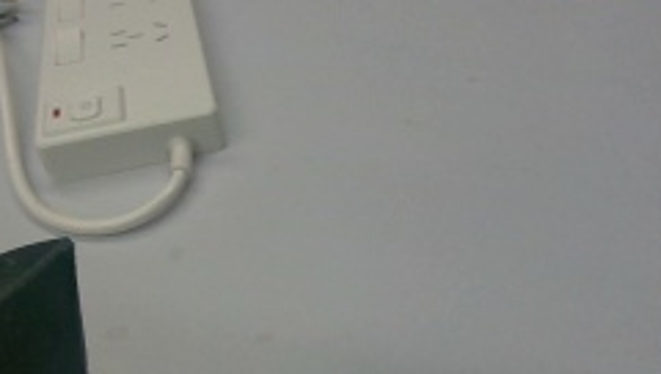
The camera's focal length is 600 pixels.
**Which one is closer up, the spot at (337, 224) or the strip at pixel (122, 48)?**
the spot at (337, 224)

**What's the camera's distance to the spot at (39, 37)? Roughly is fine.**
38 centimetres

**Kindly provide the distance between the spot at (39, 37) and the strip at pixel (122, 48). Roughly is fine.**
9 centimetres

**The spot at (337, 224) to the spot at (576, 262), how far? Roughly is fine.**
10 centimetres

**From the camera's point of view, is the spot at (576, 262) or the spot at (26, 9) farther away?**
the spot at (26, 9)

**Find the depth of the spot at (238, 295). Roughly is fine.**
24 centimetres

